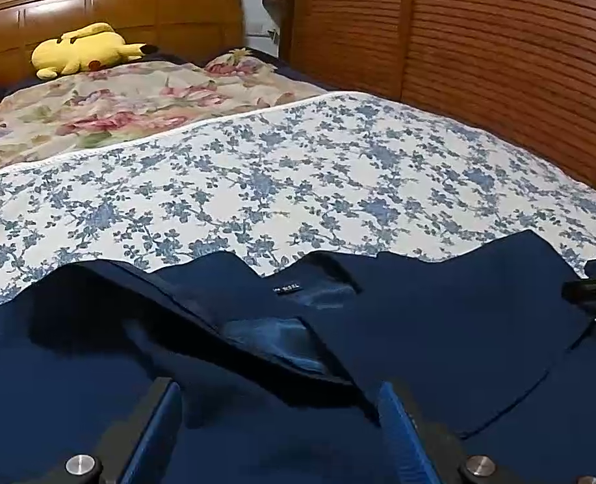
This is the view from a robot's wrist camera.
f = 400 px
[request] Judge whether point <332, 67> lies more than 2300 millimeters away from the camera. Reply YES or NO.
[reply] NO
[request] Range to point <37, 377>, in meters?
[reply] Estimated at 0.215 meters.
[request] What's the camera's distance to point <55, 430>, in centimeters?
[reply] Its depth is about 18.9 centimeters.
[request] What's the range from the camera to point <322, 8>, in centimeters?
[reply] Estimated at 130.7 centimeters.
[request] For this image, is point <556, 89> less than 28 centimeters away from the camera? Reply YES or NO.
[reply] NO
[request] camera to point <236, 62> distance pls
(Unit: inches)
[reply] The depth is 58.4 inches.
